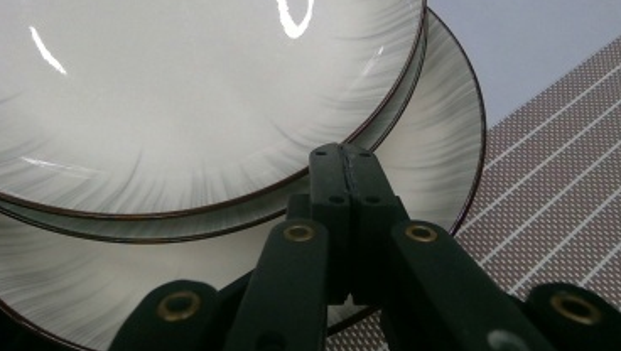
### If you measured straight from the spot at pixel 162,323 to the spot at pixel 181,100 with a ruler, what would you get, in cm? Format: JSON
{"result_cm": 13.7}

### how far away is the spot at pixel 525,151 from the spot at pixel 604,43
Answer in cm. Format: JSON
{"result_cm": 9.4}

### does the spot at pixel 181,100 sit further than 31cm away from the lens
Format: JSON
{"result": false}

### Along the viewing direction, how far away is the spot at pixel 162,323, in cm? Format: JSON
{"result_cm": 5.3}

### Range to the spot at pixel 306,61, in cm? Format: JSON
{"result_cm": 17.5}

